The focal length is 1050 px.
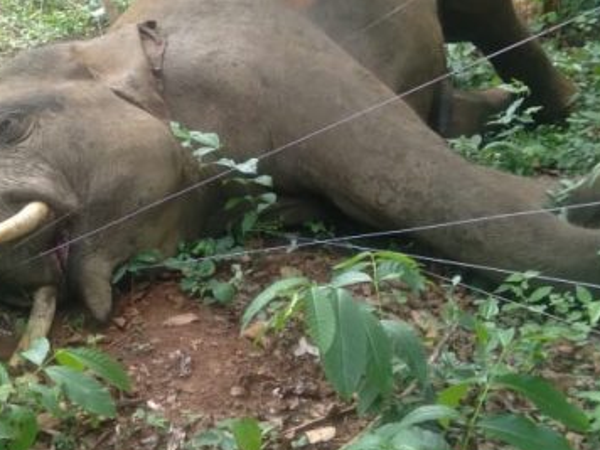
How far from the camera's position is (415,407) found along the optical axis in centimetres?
274

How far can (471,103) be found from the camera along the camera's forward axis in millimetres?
5602

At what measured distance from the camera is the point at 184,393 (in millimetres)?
3214

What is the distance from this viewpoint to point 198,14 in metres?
4.56

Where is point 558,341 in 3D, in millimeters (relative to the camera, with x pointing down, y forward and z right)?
(365, 3420, 810)

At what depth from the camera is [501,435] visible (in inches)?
94.9

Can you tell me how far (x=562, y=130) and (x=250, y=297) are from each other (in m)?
2.49

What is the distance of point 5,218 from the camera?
3.48 meters

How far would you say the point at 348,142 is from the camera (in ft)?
13.7

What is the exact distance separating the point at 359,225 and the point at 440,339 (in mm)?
1103

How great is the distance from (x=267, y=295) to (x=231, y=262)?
1.40 metres

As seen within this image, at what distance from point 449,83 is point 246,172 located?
1.83m

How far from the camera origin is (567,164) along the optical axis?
4.76m

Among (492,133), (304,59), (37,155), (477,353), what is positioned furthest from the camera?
(492,133)

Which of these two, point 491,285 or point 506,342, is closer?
point 506,342

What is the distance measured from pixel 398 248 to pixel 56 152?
139cm

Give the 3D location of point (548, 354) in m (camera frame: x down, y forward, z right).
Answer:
(0.40, 3.37, 0.77)

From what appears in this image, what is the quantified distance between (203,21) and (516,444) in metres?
2.65

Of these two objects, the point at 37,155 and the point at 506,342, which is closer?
the point at 506,342

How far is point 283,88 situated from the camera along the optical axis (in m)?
4.28

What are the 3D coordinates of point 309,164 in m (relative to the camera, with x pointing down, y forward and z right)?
(-0.24, 4.20, 0.04)

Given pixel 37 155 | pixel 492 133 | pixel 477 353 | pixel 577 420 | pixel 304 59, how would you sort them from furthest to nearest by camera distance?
pixel 492 133 → pixel 304 59 → pixel 37 155 → pixel 477 353 → pixel 577 420

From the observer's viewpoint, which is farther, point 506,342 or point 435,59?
point 435,59
